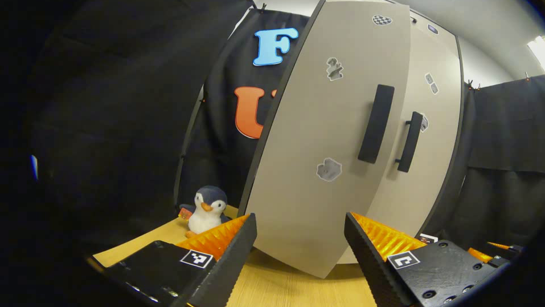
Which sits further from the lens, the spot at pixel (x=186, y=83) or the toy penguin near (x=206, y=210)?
The spot at pixel (x=186, y=83)
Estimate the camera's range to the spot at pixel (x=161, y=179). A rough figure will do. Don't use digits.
Ninety-five centimetres
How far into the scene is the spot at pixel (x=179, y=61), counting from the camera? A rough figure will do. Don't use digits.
Seventy-seven centimetres
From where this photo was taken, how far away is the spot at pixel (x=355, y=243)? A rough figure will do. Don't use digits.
Eleven centimetres
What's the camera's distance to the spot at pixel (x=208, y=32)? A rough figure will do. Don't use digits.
Eighty-three centimetres
